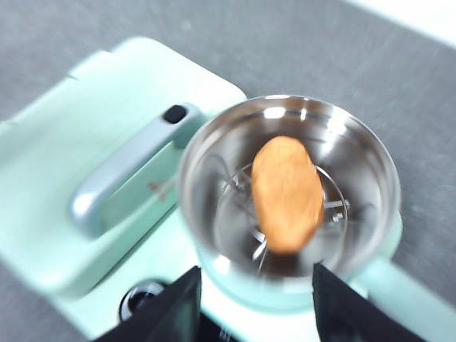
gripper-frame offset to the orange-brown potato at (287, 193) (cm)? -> 2.2 to the right / 2.0 down / 12.6 forward
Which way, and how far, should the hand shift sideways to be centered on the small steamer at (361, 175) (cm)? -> 7.8 to the right
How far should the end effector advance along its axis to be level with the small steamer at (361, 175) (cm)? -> 15.0
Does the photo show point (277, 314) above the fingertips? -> no
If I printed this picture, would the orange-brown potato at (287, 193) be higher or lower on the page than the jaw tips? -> higher
